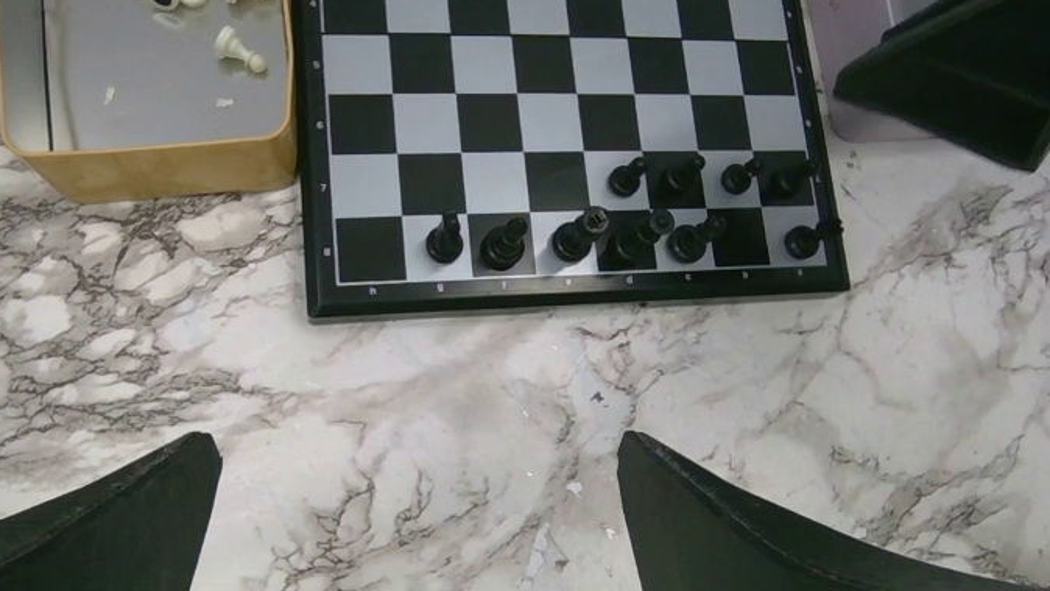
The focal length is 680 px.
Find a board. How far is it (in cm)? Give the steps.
Position in the image: (489, 88)
Endpoints: (301, 150), (821, 124)
Apparent size = √((821 - 301)² + (150 - 124)²) = 521 px
Real size ≈ 27.9 cm
Depth = focal length × real size / apparent size = 680 × 27.9 / 521 = 36.4 cm
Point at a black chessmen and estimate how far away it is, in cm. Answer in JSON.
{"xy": [503, 240], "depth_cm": 31.3}
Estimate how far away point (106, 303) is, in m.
0.313
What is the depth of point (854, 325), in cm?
36.9
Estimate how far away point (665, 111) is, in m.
0.352
